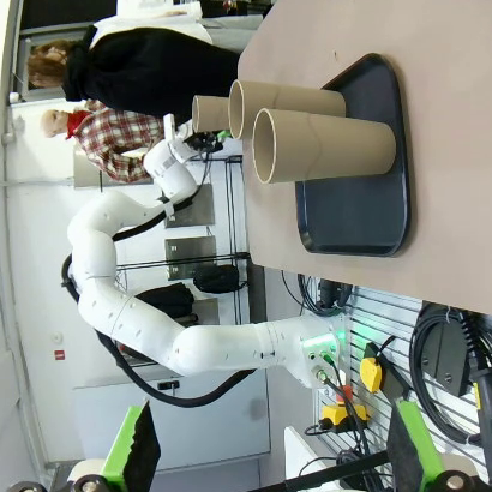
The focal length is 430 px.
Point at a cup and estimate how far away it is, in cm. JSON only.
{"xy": [300, 145], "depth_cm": 44.2}
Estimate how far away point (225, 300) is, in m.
4.591
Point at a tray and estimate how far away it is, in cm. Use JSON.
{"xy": [348, 216], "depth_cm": 63.0}
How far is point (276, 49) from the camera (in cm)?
82.1
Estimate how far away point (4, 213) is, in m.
3.774
